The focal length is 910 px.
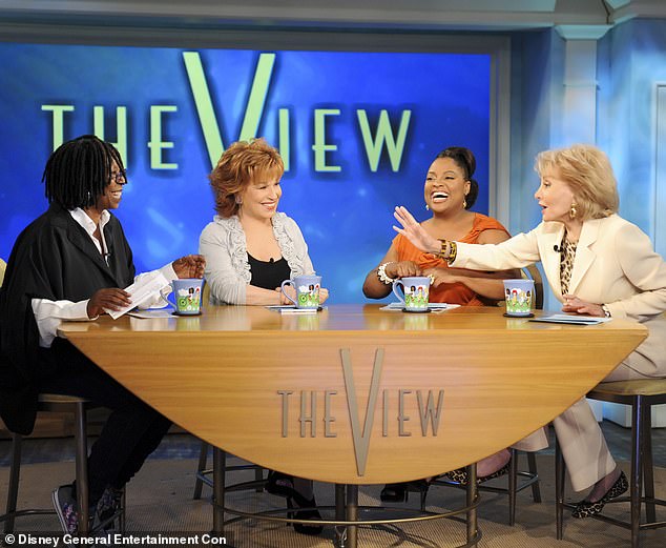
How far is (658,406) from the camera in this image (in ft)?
17.4

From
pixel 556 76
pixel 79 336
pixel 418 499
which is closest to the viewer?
pixel 79 336

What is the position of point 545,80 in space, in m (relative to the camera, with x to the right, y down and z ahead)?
(1.27, -1.15, 5.44)

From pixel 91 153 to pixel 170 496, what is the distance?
1.63 metres

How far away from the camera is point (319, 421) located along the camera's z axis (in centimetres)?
254

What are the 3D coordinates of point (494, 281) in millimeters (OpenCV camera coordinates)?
(660, 30, 3738)

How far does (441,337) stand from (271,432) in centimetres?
54

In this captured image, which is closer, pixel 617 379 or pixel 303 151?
pixel 617 379

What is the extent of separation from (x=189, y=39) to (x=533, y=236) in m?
2.84

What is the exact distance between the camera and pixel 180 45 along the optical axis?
5.52 meters

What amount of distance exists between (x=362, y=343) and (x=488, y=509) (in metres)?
1.66

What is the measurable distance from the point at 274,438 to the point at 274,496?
163 cm

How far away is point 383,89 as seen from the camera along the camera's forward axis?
18.8 feet

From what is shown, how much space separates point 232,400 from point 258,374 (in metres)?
0.10

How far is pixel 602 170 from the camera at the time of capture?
3359mm

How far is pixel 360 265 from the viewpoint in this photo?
5.80 meters

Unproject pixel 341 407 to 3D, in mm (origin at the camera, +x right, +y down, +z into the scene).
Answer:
(25, 370, 2533)

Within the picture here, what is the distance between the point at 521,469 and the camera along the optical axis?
4.61 meters

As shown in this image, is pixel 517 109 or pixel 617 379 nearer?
pixel 617 379

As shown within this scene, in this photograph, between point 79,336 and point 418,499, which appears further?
point 418,499

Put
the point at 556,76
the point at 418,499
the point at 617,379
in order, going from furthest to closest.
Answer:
the point at 556,76 > the point at 418,499 > the point at 617,379

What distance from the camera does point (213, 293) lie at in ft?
11.8

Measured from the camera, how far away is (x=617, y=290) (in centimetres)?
328
